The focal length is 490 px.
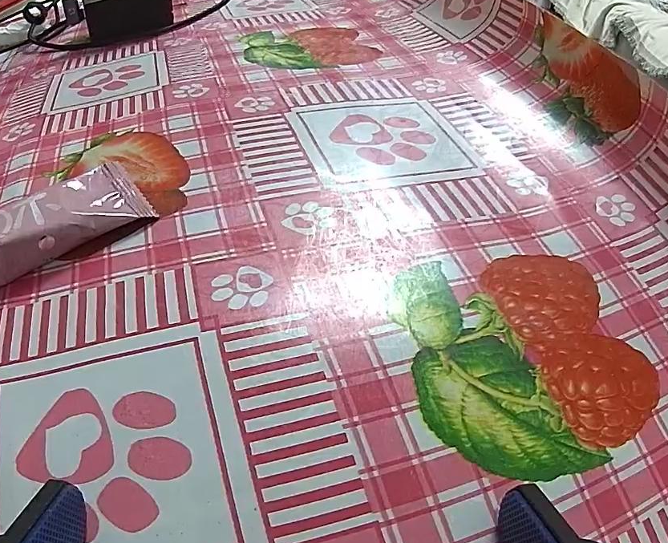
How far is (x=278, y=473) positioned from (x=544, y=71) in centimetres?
24.1

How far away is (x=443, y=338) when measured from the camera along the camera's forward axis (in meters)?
0.139

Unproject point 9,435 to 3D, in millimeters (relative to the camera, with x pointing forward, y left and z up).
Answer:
(107, 87, -42)

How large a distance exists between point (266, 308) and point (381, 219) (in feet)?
0.186

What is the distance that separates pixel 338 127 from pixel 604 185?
0.395 feet

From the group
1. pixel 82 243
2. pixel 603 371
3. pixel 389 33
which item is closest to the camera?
pixel 603 371

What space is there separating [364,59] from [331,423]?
0.759ft

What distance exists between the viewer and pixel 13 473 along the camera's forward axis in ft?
0.325

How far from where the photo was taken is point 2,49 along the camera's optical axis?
32.8 centimetres

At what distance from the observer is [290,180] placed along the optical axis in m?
0.189

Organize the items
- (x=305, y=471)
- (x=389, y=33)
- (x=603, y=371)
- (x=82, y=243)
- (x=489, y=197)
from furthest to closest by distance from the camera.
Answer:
1. (x=389, y=33)
2. (x=489, y=197)
3. (x=82, y=243)
4. (x=603, y=371)
5. (x=305, y=471)

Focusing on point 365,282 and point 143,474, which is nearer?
point 143,474

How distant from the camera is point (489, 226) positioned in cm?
17.7

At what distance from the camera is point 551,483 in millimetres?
110

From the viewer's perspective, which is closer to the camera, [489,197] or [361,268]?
[361,268]

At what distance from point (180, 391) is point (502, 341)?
9.3cm

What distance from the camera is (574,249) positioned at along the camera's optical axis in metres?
0.169

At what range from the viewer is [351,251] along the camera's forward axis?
16.2 cm

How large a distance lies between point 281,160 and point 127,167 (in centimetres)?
6.5

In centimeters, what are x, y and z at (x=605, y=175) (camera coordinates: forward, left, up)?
(19.3, -12.0, 4.6)

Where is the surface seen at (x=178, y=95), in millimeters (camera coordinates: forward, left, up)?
(239, 79, 95)

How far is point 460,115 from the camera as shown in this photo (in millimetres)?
233
